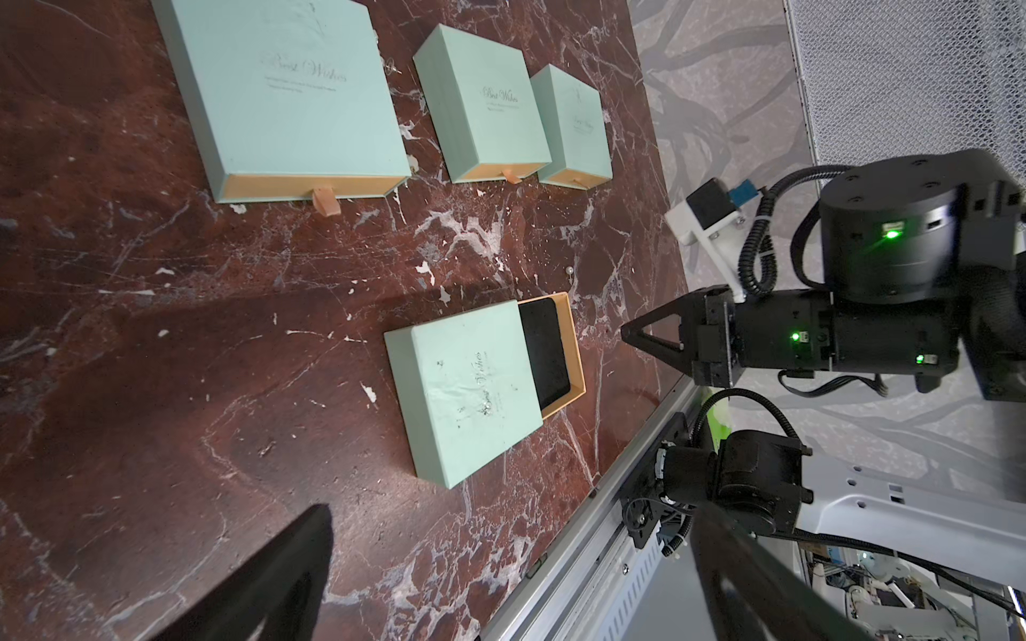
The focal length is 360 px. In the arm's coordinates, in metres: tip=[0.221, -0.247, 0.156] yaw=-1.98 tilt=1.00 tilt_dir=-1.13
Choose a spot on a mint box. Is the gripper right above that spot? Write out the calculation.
Mint box: pixel (475, 81)
Spot straight below the gripper: (319, 464)
Gap right in the image: about 0.068 m
Gap up in the image: about 0.246 m
Image right, in the arm's axes = (cos(yaw), sin(yaw)) = (cos(-1.98), sin(-1.98)) = (-0.398, -0.917)
Image up, in the arm's axes = (-sin(yaw), cos(yaw)) = (0.917, -0.398)
Move = gap right * image right + gap up * image up = 0.068 * (-0.398, -0.917) + 0.246 * (0.917, -0.398) = (0.199, -0.160) m
Goal = tip + move = (0.221, -0.247) + (0.199, -0.160) = (0.420, -0.407) m
Distance to move = sqrt(0.199^2 + (-0.160)^2) = 0.255 m
Lined up (within 0.02 m)? 0.255 >= 0.02, so no
